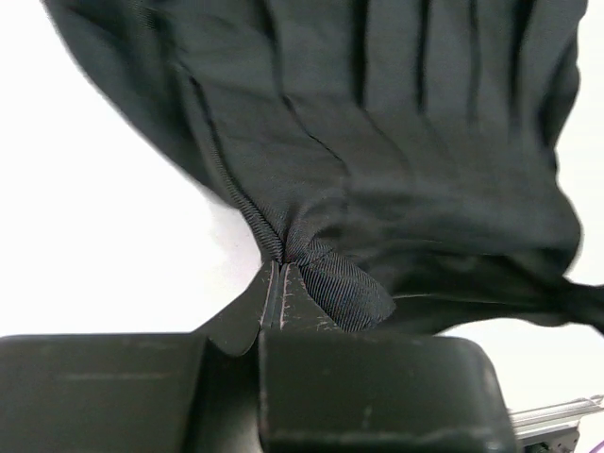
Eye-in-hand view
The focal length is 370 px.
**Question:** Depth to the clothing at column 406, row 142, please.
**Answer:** ~25.2cm

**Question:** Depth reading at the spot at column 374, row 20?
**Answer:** ~23.0cm

